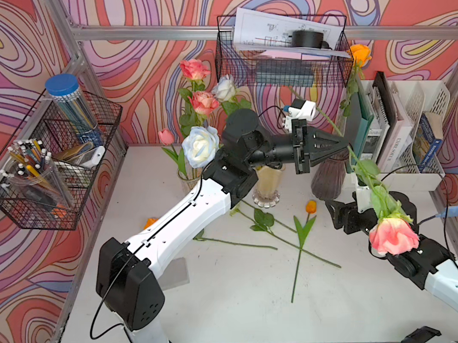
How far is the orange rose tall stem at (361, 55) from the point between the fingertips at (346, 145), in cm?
42.2
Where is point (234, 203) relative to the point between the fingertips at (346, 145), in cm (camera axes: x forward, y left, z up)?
-1.3, 20.9, -10.7
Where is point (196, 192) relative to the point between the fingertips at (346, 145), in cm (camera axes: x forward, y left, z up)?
-4.9, 27.1, -8.5
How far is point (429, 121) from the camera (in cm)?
102.6
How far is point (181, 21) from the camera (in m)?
0.91
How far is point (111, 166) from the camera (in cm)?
120.2
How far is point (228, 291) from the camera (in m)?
0.88
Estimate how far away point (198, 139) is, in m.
0.62
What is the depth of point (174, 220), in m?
0.49
